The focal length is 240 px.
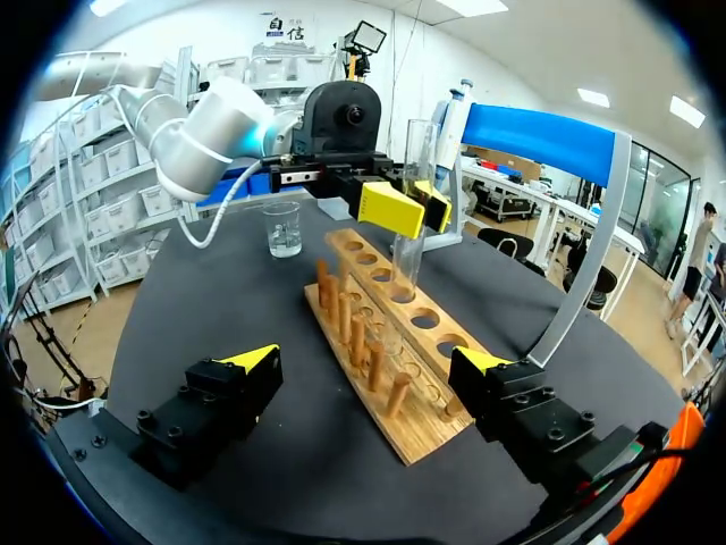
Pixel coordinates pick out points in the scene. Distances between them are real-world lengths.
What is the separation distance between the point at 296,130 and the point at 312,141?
0.150 ft

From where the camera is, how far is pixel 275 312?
280 millimetres

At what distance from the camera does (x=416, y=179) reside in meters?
0.135

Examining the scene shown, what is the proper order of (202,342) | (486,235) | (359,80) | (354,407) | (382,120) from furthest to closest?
(382,120) → (359,80) → (486,235) → (202,342) → (354,407)

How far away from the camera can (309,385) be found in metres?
0.200

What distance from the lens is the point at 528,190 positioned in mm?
1384

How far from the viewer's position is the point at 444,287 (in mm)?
338

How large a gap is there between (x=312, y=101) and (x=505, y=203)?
331.4cm

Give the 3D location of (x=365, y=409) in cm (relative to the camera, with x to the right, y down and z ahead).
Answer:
(-0.2, 12.6, 18.2)

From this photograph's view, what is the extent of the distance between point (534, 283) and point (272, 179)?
427 millimetres

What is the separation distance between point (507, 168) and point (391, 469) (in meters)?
2.249

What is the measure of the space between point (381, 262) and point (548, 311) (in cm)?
28.0

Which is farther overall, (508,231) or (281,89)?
(508,231)

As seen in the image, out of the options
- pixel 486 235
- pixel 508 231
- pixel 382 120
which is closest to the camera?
pixel 486 235

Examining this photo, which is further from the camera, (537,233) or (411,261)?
(537,233)

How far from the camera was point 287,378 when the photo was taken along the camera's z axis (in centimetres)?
20.3

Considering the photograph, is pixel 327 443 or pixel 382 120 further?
pixel 382 120

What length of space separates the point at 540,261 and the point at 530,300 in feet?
5.312

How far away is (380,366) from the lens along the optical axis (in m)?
0.164

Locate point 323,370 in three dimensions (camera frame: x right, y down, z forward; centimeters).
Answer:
(-4.3, 10.3, 21.6)

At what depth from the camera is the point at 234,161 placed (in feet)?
5.941

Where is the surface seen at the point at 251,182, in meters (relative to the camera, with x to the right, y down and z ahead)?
(-0.823, -0.584, 1.478)

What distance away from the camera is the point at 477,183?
295.5 cm
